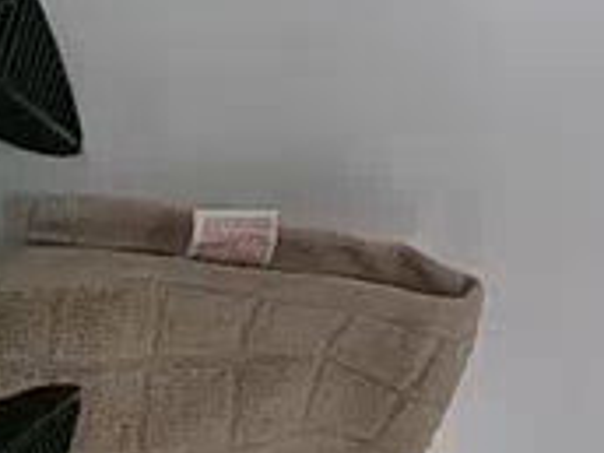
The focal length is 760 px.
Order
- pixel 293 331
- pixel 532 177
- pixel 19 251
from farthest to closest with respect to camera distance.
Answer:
1. pixel 532 177
2. pixel 293 331
3. pixel 19 251

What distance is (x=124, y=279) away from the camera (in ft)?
0.70

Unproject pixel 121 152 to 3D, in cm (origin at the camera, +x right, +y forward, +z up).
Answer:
(-4.8, 20.9, 1.9)

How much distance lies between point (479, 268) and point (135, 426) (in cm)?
13.6

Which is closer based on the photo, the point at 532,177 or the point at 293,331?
the point at 293,331

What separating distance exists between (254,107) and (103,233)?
5.5 cm

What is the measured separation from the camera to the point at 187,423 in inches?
9.34

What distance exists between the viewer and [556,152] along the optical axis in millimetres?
276

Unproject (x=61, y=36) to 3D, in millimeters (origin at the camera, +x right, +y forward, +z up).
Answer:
(-58, 192, 46)

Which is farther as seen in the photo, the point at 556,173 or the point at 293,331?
the point at 556,173

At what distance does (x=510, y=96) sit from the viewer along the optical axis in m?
0.26

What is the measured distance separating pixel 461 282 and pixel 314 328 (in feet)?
0.16

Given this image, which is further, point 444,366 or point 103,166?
point 444,366

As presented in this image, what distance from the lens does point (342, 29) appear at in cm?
22.3

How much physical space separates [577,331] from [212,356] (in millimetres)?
171

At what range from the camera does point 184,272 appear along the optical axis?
0.717 feet

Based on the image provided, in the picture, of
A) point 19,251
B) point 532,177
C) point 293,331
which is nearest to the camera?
point 19,251

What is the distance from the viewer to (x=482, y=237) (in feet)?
0.91

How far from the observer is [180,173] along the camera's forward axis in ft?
0.72

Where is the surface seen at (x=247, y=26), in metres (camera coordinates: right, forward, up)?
(-0.014, 0.211, 0.054)

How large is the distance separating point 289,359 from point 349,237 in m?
0.04

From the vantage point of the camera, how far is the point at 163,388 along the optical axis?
0.23 meters

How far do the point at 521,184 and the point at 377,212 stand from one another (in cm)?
6.1
